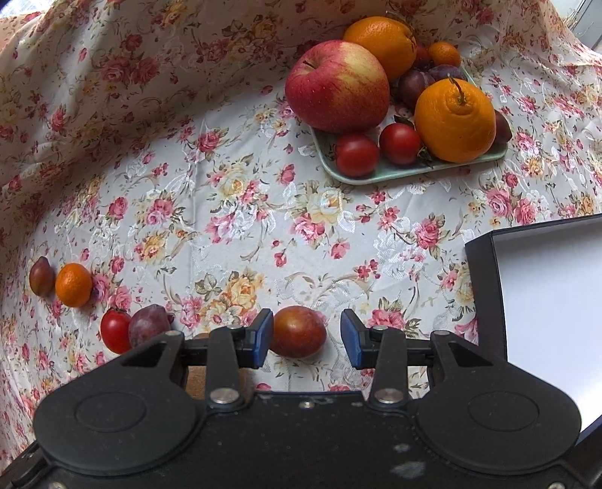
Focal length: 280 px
depth at the flowered cloth (mm): 235
the apple at pixel <337, 87> distance from lens (mm): 163
the red cherry tomato at pixel <356, 151>_width (mm): 33
the flowered cloth at pixel <160, 162> distance from the apple at pixel <337, 87> (mm): 179
